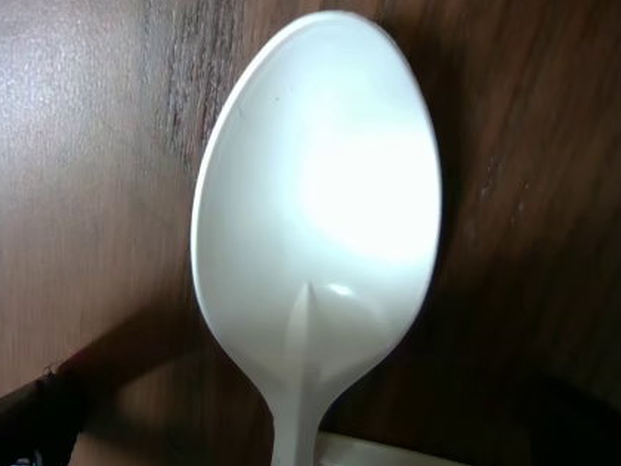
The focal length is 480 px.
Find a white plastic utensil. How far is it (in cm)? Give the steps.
Pixel: (317, 216)
Edge pixels: (315, 14), (315, 435)
Size in the image = 435 - 14 = 421 px
True size ≈ 7.5 cm
Depth = focal length * true size / size in the image = 480 * 7.5 / 421 = 8.6 cm
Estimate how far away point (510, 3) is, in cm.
7.1
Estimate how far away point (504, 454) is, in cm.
10.0
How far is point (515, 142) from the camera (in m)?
0.08
